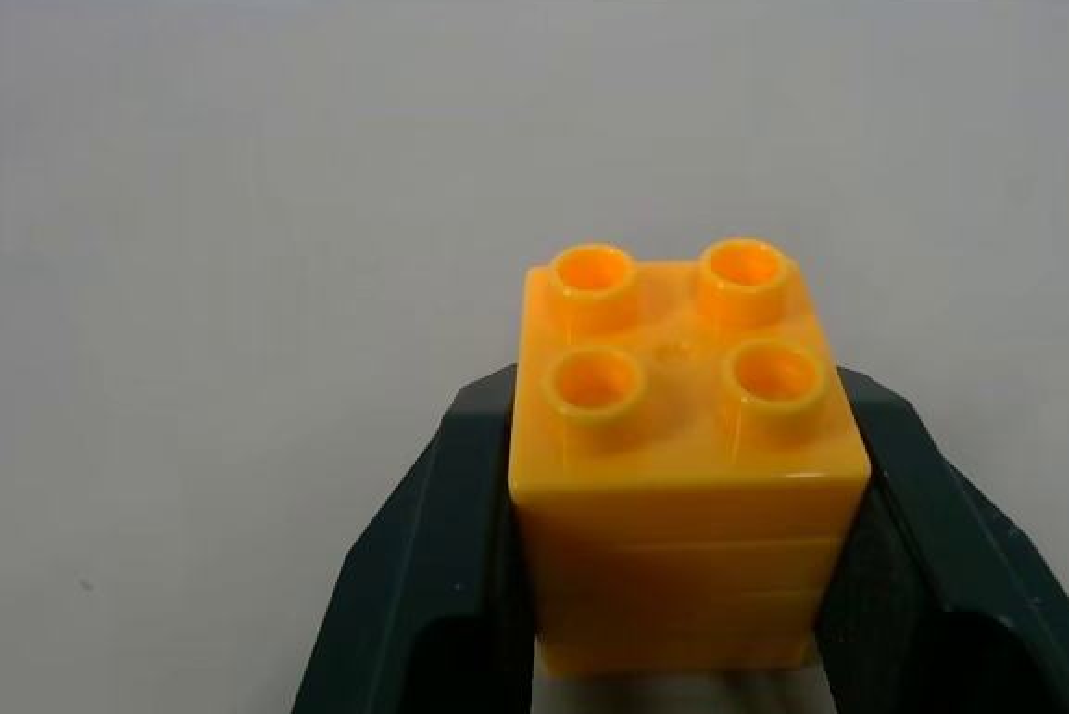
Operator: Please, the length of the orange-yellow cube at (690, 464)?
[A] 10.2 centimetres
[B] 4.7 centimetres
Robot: B
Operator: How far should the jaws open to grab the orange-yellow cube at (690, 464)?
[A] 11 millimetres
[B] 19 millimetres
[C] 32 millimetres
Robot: C
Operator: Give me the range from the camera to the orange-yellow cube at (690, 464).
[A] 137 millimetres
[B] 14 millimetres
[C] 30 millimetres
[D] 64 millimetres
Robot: D
